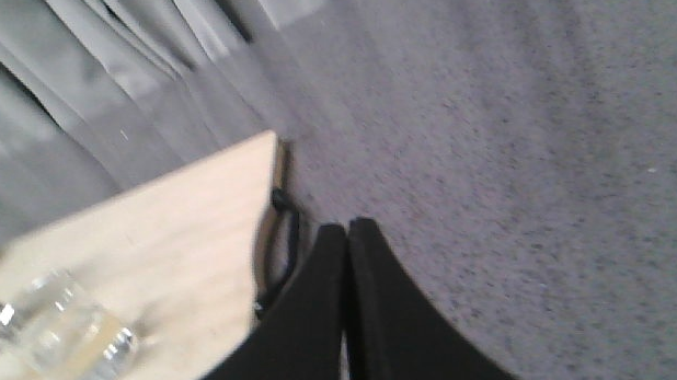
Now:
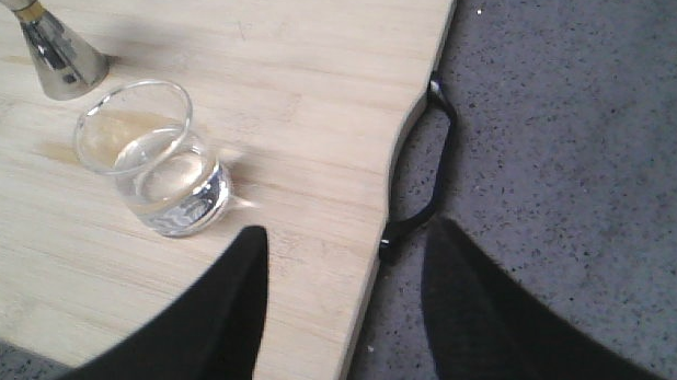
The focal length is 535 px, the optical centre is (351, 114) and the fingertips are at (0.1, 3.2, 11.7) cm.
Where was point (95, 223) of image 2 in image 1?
out of view
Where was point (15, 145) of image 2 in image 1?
out of view
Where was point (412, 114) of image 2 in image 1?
[265, 220]
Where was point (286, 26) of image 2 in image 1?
[163, 219]
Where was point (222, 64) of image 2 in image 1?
[120, 266]
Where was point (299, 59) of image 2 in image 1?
[175, 232]
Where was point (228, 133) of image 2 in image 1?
[131, 304]
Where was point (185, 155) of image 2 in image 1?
[88, 330]
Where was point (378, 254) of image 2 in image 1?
[255, 313]
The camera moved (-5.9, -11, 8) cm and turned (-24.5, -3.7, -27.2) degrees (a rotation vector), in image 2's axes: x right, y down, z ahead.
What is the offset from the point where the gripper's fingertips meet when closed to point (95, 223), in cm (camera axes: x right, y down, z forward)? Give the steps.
In image 1: out of view, so can't triangulate
Estimated depth ≈ 25.4 cm
Right of the camera ≈ -12.0 cm
Down from the camera ≈ 5.1 cm
From the fingertips = (right, down, depth) − fingertips = (-12.0, 5.1, 25.4) − (0.1, 3.2, 11.7) = (-12.1, 1.9, 13.7) cm
Between the fingers? no
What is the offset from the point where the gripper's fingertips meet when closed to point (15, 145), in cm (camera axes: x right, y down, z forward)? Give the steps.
In image 1: out of view, so can't triangulate
Estimated depth ≈ 29.3 cm
Right of the camera ≈ -18.2 cm
Down from the camera ≈ 1.7 cm
From the fingertips = (right, down, depth) − fingertips = (-18.2, 1.7, 29.3) − (0.1, 3.2, 11.7) = (-18.3, -1.5, 17.6) cm
Between the fingers? no
